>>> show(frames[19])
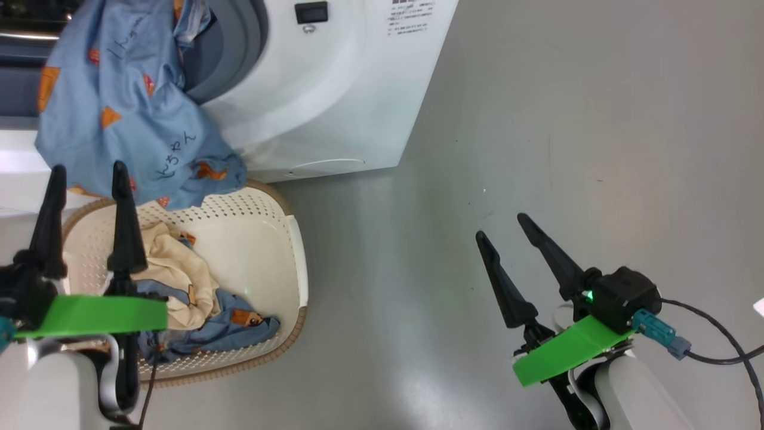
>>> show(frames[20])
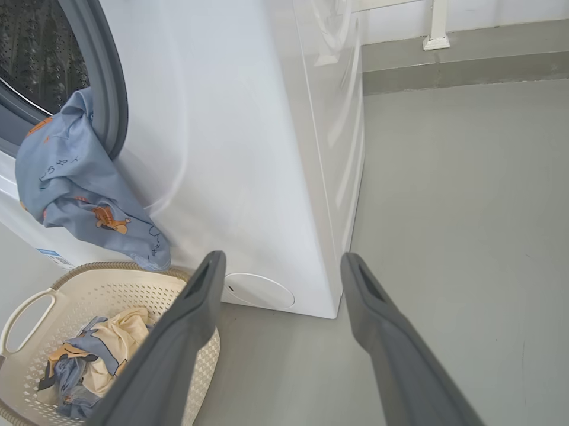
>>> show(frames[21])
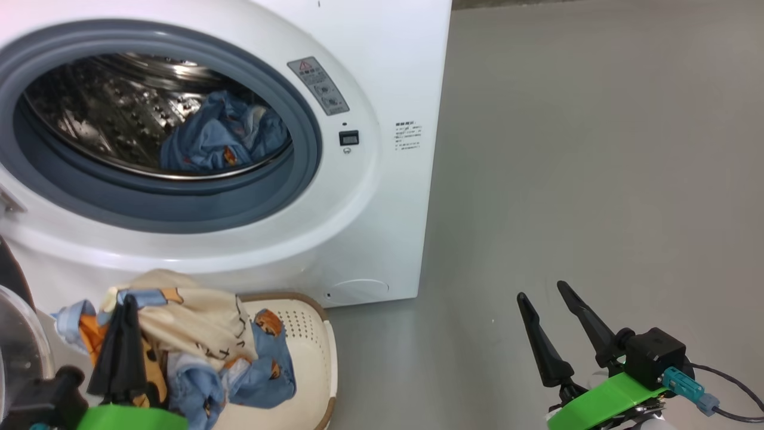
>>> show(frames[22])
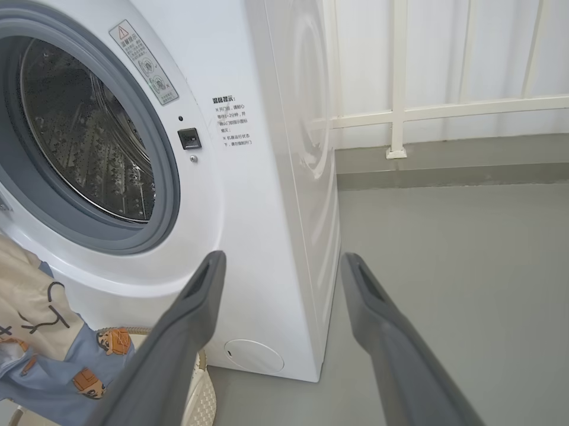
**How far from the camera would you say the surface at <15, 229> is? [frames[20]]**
49.4 centimetres

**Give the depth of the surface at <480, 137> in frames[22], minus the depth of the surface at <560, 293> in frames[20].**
66.0 centimetres

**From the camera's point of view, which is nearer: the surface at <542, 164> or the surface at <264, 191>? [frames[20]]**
the surface at <264, 191>

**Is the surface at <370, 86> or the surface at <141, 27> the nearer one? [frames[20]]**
the surface at <141, 27>

